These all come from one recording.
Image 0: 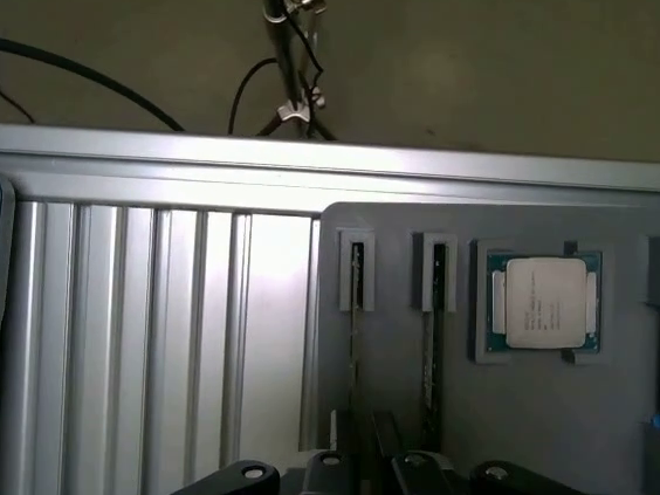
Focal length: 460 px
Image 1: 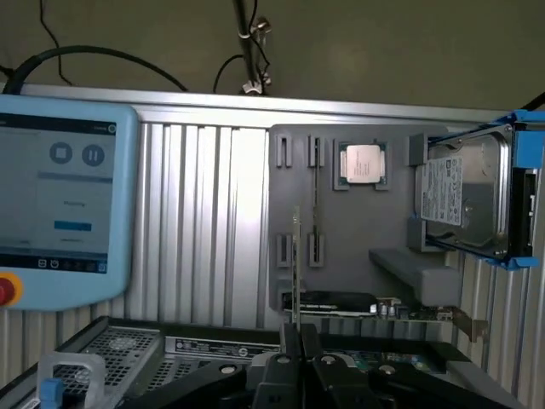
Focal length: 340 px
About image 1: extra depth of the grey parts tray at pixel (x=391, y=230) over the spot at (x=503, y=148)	14.8 cm
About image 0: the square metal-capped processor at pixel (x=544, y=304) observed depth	21.1 cm
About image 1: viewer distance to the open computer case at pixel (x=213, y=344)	38.4 cm
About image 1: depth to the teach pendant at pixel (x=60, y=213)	36.0 cm
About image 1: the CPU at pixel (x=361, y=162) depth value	37.1 cm
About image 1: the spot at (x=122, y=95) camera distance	38.3 cm
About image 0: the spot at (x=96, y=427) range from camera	22.7 cm
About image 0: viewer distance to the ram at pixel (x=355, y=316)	21.9 cm
